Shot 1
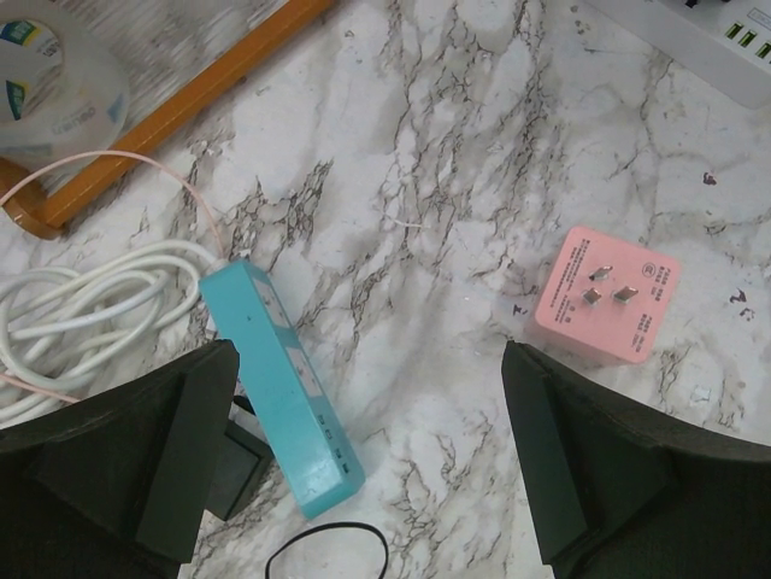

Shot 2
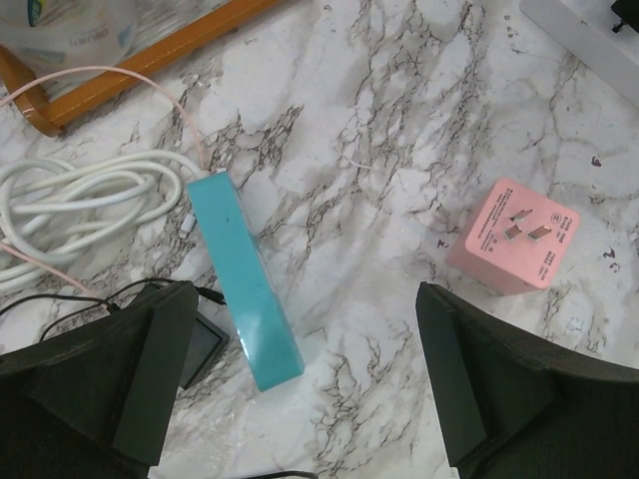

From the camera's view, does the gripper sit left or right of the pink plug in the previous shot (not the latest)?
left

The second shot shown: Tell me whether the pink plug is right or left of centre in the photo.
right

